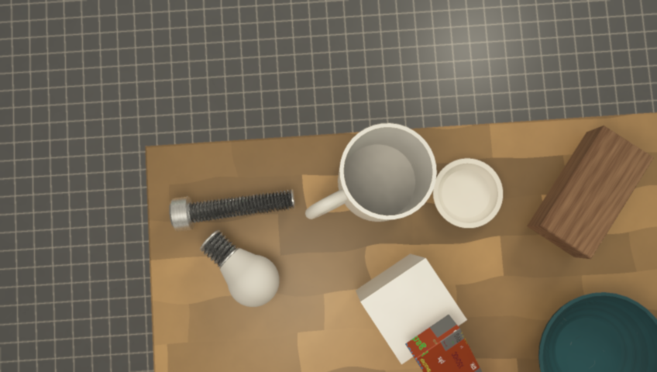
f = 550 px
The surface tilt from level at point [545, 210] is 89 deg.
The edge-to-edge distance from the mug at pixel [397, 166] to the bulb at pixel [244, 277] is 0.055 metres.
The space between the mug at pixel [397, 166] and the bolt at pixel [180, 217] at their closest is 0.019 metres.
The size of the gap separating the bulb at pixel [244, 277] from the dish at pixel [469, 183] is 0.159 metres.
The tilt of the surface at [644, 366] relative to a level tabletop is 53 deg.
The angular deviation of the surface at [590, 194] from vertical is 90 deg.
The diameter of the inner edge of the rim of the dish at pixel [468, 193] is 0.056 metres.
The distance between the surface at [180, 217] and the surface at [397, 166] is 0.206 metres.
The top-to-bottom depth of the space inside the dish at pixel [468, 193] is 0.008 metres.
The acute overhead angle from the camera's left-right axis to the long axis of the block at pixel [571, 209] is 56 deg.
